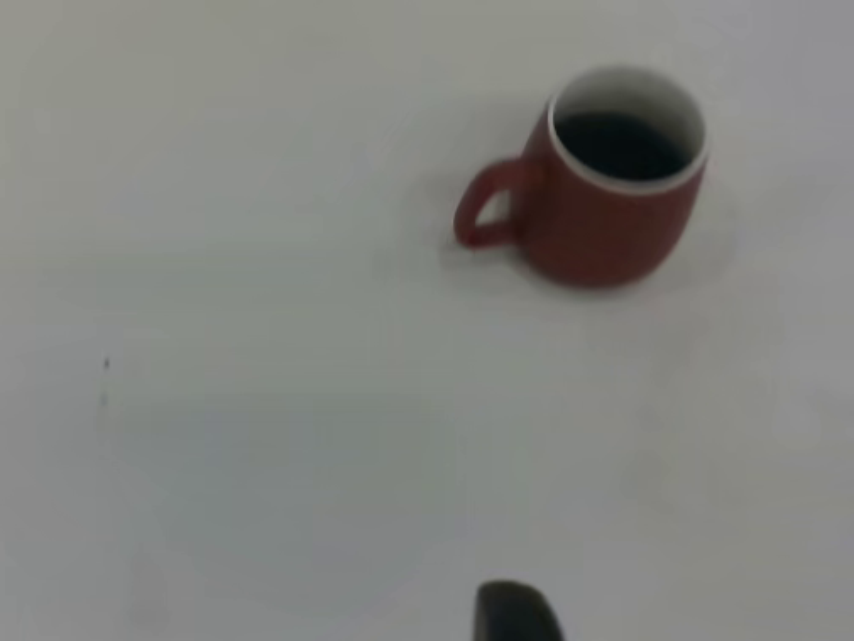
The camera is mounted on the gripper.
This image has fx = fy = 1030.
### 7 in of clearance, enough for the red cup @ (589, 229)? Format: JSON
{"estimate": true}

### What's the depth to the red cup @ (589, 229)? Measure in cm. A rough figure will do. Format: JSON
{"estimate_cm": 52}

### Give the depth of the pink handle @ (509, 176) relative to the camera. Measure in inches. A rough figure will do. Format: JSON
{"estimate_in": 20}

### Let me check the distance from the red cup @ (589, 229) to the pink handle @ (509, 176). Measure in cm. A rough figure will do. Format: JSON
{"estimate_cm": 5}

